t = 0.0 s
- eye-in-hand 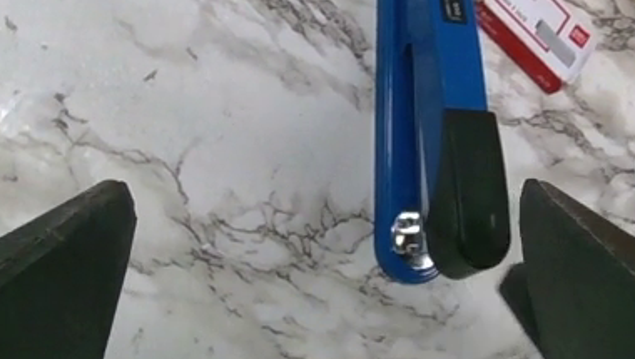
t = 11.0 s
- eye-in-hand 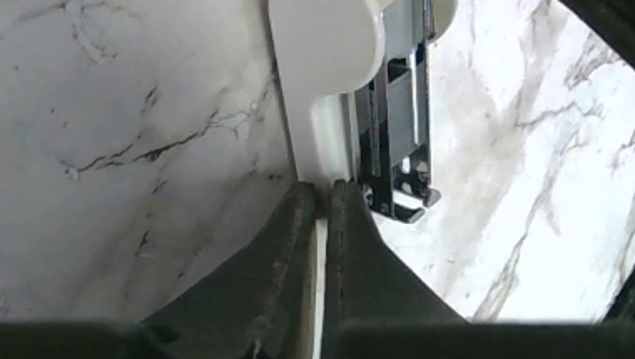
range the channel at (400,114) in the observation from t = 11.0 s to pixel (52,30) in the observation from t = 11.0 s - 6.6cm
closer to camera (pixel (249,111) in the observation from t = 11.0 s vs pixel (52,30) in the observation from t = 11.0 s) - pixel (52,30) in the observation from t = 11.0 s
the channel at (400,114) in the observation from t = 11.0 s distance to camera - 14.3cm
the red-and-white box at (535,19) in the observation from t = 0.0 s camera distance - 35.0cm
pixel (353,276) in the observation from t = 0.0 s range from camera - 32.4cm
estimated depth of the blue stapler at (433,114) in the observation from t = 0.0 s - 29.3cm
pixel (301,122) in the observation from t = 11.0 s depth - 14.3cm
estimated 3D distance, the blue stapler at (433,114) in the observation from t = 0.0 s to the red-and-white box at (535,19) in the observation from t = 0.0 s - 10.0cm
